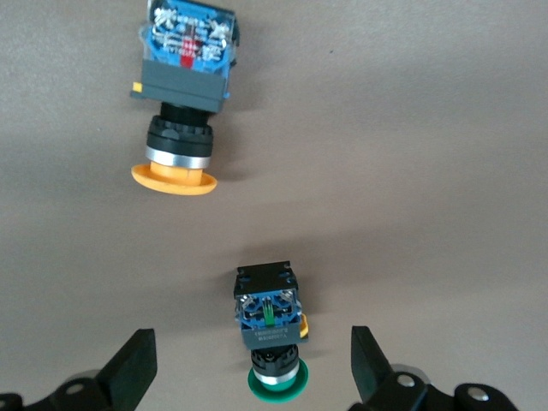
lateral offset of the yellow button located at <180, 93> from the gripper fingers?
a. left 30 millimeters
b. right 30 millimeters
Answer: a. left 30 millimeters
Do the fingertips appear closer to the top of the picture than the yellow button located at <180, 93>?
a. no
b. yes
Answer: a. no
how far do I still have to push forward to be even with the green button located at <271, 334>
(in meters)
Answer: 0.020 meters
